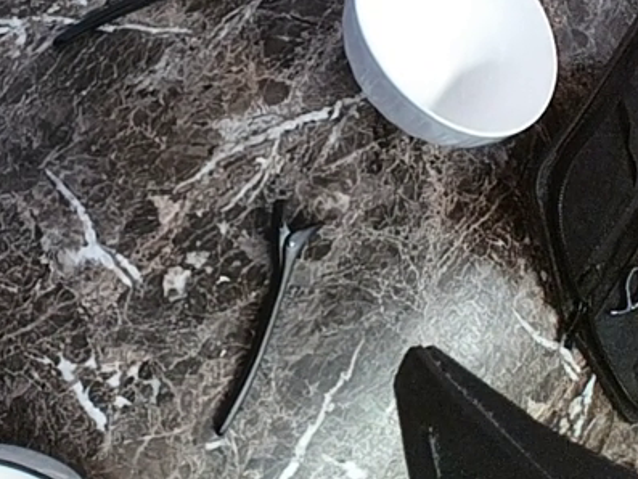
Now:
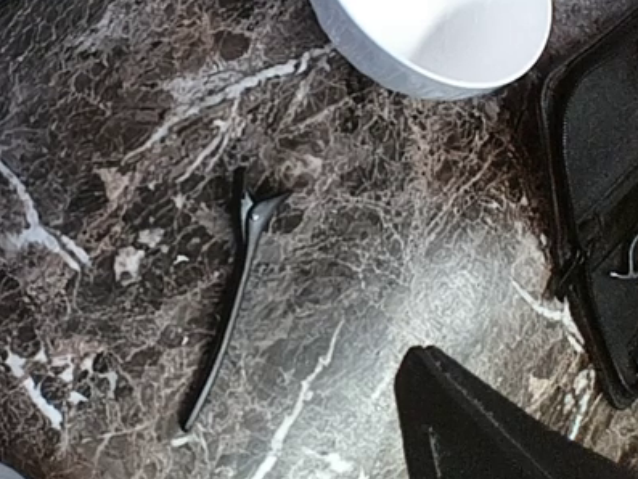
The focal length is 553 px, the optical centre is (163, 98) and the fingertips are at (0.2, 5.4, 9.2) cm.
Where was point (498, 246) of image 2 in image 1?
[503, 280]
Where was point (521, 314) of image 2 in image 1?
[522, 342]
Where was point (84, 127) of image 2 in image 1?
[141, 158]
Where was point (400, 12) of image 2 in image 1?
[424, 67]
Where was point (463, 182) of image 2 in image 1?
[473, 221]
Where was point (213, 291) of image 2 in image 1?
[250, 309]
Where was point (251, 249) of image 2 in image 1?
[286, 273]
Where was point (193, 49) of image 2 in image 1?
[240, 93]
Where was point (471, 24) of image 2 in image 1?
[485, 80]
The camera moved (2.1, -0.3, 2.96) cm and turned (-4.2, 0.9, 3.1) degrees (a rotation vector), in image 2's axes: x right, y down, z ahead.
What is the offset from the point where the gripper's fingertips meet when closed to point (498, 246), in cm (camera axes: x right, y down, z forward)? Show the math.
In image 1: (503, 280)
Lens distortion: too large to triangulate
Depth by eye ≈ 23.6 cm
Right of the camera ≈ 16.9 cm
Down from the camera ≈ 7.4 cm
From the fingertips = (right, down, depth) − fingertips = (16.9, 7.4, 23.6) − (0.2, 5.4, 9.2) = (16.7, 2.0, 14.4) cm
If I closed now, would that point be between the fingertips? no
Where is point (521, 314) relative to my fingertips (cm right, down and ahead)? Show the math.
In image 1: (522, 342)
Lens distortion: too large to triangulate
Depth by eye ≈ 22.5 cm
Right of the camera ≈ 18.2 cm
Down from the camera ≈ 10.9 cm
From the fingertips = (right, down, depth) − fingertips = (18.2, 10.9, 22.5) − (0.2, 5.4, 9.2) = (18.0, 5.5, 13.3) cm
If I closed now, would that point be between the fingertips? no
